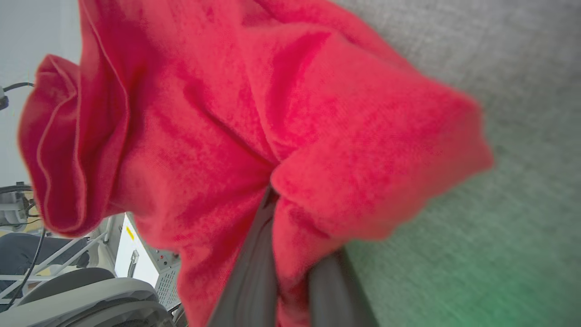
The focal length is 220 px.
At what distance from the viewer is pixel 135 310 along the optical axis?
0.858ft

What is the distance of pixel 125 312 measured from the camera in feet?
0.820

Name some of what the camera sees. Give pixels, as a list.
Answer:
- garment (273, 113)
